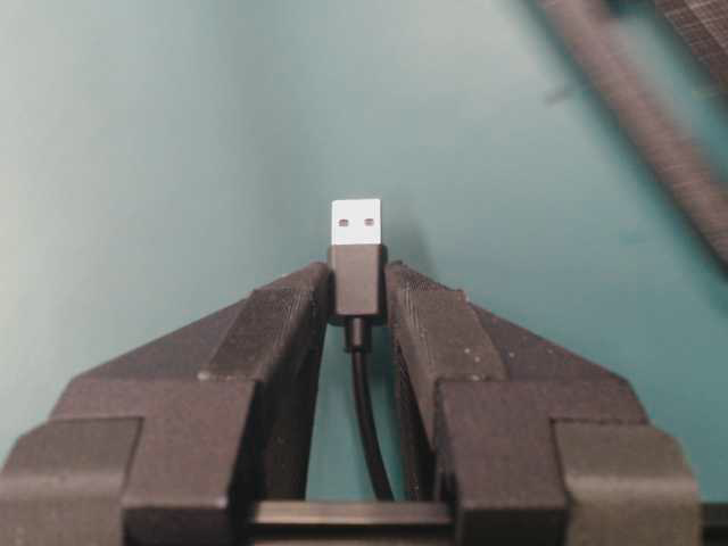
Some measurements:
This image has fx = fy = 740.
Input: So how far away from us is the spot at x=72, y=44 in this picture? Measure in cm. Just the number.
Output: 20.2
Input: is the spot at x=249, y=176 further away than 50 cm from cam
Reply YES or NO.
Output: NO
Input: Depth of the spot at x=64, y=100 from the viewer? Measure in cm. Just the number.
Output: 19.8
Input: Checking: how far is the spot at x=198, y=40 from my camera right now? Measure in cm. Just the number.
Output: 20.1
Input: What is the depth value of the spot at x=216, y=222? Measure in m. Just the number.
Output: 0.186
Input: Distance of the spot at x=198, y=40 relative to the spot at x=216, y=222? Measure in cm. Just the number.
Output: 5.3
